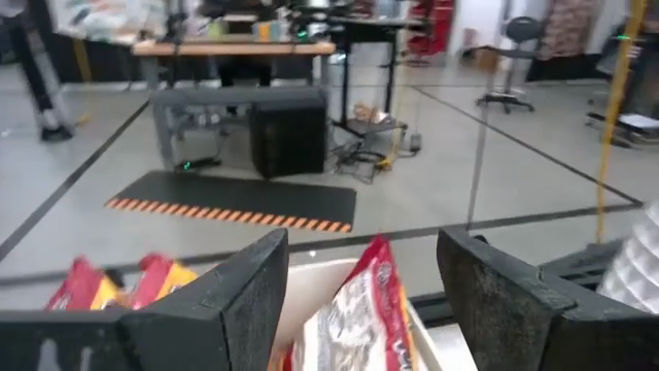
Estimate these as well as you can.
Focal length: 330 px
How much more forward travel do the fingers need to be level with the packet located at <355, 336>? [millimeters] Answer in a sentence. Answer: The approach-axis offset between the TCP and the packet located at <355, 336> is 55 mm.
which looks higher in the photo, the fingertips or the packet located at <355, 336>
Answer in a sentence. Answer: The fingertips are higher in the photo.
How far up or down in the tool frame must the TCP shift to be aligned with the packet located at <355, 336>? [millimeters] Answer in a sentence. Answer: For the arm to point straight at the packet located at <355, 336>, its up/down shift in the gripper's frame is 90 mm down.
